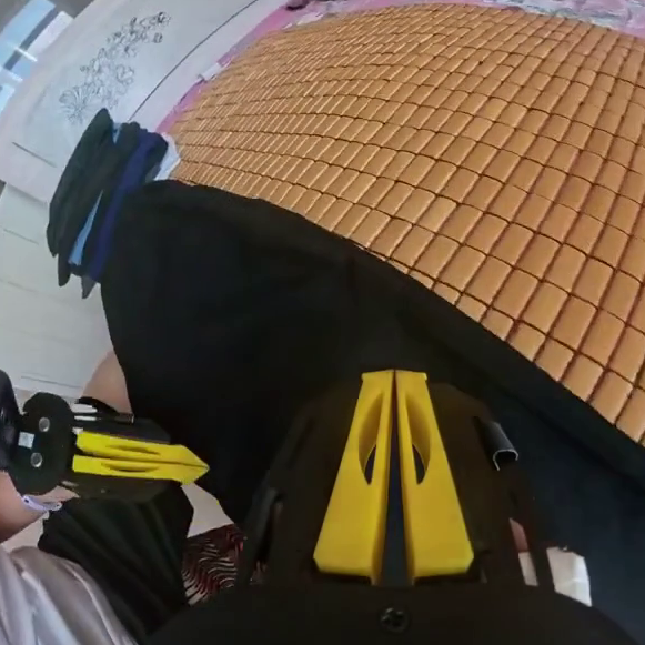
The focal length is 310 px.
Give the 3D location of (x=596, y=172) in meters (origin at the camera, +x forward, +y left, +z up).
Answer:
(0.195, -0.236, 0.153)

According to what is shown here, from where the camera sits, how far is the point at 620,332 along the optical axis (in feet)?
0.490

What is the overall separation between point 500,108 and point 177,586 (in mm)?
683

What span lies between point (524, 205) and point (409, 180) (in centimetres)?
11.4

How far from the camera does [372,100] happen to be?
0.361m

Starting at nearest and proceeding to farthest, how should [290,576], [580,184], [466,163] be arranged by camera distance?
[290,576]
[580,184]
[466,163]

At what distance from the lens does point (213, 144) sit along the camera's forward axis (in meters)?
0.556

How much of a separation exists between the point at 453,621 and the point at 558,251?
25.3 cm

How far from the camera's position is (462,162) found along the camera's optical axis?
0.876ft

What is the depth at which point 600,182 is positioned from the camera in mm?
190

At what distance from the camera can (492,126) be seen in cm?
26.6

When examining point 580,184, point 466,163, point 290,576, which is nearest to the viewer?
point 290,576

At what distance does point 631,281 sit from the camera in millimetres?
155

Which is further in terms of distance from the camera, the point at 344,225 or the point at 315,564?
the point at 344,225

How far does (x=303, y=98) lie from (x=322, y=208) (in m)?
0.278

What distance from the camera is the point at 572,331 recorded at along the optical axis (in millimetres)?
169

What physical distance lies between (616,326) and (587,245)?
2.81 inches

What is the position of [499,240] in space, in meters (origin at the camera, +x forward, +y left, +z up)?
(0.223, -0.139, 0.072)

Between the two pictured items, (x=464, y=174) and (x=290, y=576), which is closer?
(x=290, y=576)

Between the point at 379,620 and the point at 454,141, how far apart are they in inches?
14.21

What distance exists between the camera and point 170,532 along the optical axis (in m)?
0.345

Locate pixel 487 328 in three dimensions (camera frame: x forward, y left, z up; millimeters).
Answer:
(203, -118, -1)
